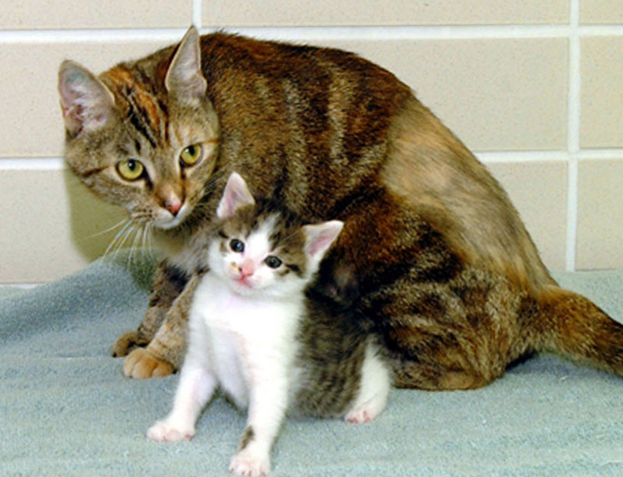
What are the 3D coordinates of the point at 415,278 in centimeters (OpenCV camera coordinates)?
(27, 11, 260)

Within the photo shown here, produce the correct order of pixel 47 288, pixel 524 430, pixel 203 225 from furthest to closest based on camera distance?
pixel 47 288 > pixel 203 225 > pixel 524 430

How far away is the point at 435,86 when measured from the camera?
3.48m

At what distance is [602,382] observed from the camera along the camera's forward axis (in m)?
2.58

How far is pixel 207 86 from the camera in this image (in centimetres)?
269

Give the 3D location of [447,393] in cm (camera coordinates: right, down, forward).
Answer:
(35, 40, 256)

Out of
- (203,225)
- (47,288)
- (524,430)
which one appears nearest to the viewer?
(524,430)

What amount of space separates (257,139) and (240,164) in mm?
92

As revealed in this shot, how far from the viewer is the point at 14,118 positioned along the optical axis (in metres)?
3.45

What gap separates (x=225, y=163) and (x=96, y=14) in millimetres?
1037

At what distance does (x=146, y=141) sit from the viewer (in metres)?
2.54

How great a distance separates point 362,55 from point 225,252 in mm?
1414

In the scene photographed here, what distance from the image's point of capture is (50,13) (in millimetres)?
3379

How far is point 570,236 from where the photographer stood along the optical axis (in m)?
3.63

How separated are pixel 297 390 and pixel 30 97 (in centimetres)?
168

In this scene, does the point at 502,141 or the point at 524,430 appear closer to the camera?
the point at 524,430

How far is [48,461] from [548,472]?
41.0 inches

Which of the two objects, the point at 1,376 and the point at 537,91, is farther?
the point at 537,91

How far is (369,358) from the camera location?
249 cm

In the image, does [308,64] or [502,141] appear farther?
[502,141]

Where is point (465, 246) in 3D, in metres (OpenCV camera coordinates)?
(0.40, 0.02, 2.59)

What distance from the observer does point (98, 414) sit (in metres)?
2.38

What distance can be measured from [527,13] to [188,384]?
74.5 inches
